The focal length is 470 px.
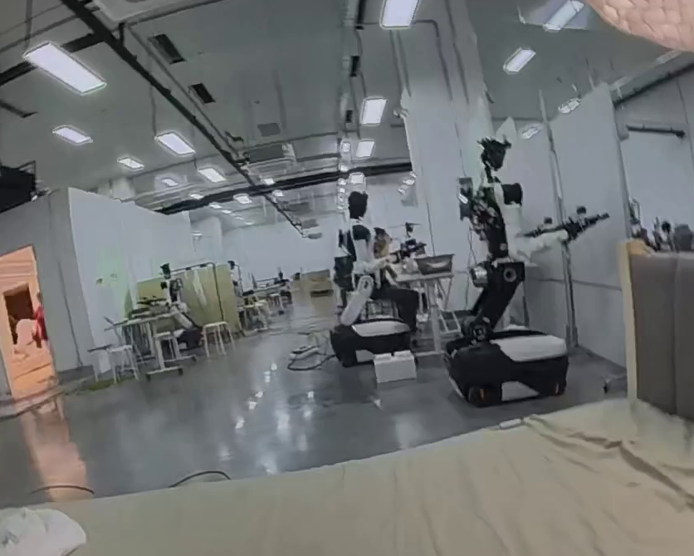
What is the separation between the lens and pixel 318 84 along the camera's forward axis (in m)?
7.424

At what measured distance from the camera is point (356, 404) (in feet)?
9.891

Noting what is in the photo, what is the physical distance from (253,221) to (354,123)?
2.245 metres

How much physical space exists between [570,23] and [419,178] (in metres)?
3.756

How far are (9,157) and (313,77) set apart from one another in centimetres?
478.2

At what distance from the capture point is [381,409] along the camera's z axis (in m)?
2.838

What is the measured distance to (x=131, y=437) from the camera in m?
3.210

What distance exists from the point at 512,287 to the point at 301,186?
515.1 cm

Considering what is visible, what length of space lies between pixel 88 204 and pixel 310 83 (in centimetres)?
390.0

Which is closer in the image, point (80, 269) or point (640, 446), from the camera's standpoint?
point (640, 446)

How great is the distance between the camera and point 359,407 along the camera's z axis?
2.954 m

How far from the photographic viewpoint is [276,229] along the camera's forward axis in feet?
23.624

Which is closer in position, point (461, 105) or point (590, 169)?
point (590, 169)

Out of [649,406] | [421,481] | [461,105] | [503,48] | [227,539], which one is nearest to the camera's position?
[227,539]

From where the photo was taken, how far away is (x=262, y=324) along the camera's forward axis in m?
6.806

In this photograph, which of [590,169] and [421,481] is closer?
[421,481]

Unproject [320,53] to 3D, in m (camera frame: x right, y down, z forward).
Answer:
(-0.419, -3.443, 6.795)

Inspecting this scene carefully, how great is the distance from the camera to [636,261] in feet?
3.085

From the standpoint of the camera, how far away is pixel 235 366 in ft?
16.752

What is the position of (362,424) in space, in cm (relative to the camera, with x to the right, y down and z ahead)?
(8.7, 83.5, 261.3)

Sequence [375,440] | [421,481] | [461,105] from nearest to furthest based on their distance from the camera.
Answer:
[421,481] → [375,440] → [461,105]

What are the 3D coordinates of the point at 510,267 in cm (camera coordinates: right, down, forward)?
(91.9, -8.5, 257.5)

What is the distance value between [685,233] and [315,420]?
7.524 m
